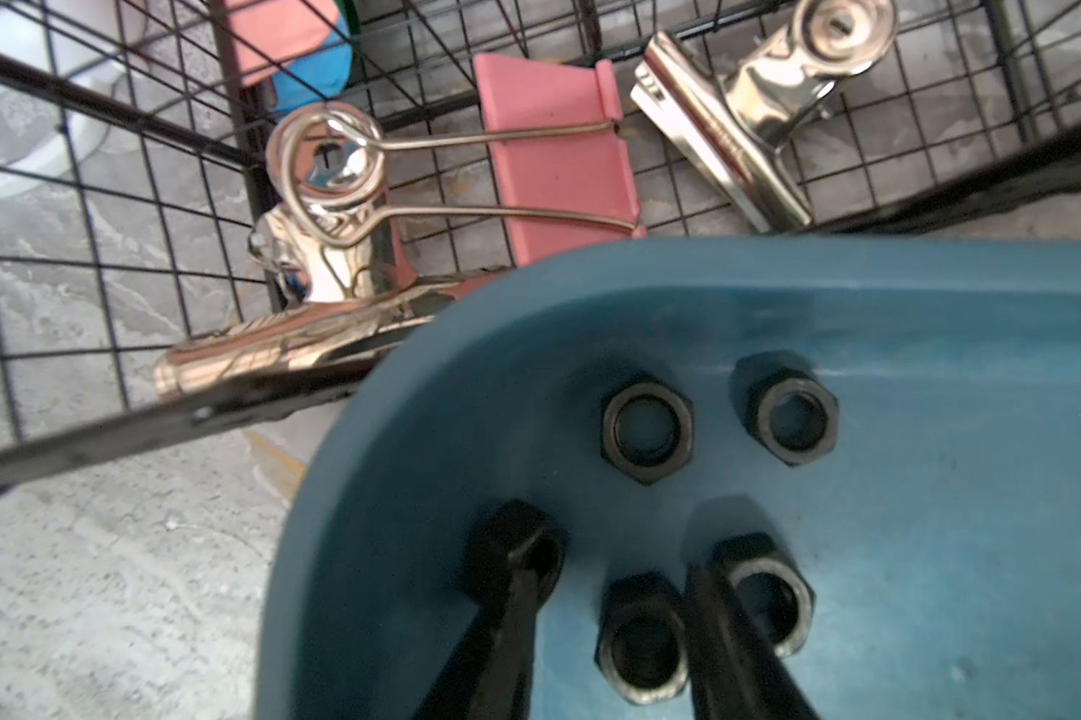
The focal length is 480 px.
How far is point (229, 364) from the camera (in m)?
0.082
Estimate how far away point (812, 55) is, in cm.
9.7
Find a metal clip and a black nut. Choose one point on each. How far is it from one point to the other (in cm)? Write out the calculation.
Metal clip: pixel (730, 123), depth: about 10.6 cm
Black nut: pixel (792, 416), depth: about 10.4 cm
Gap in the image plane: about 6.1 cm
Depth gap = 10.6 - 10.4 = 0.2 cm
Distance = sqrt(gap in the image plane^2 + depth gap^2) = sqrt(6.1^2 + 0.2^2) = 6.1 cm
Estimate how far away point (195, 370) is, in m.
0.079
